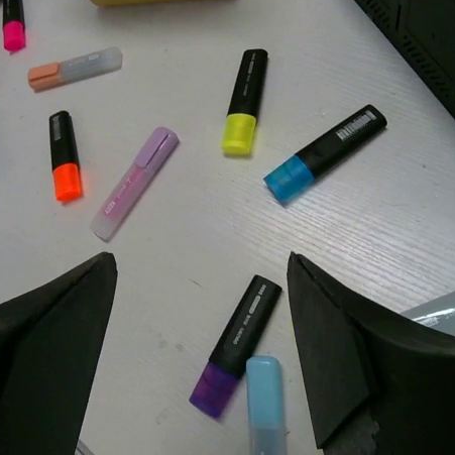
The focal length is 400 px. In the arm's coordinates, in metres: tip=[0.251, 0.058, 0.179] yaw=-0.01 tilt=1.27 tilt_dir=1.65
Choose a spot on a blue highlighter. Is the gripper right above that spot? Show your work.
Blue highlighter: at (265, 405)
Going straight down, the gripper lands at: (272, 316)
Gap right in the picture ~ -0.006 m
Gap up in the picture ~ -0.060 m
Picture right, in the arm's axes = (cos(yaw), sin(yaw)) = (cos(-0.01), sin(-0.01)) = (1.000, -0.010)
Picture up, in the arm's axes = (-sin(yaw), cos(yaw)) = (0.010, 1.000)
Move = gap right * picture right + gap up * picture up = -0.006 * (1.000, -0.010) + (-0.060) * (0.010, 1.000) = (-0.007, -0.060) m
New position = tip + move = (0.251, 0.058) + (-0.007, -0.060) = (0.244, -0.002) m
Distance to move = sqrt((-0.007)**2 + (-0.060)**2) = 0.060 m
Lined up (within 0.02 m)? 0.060 >= 0.02, so no
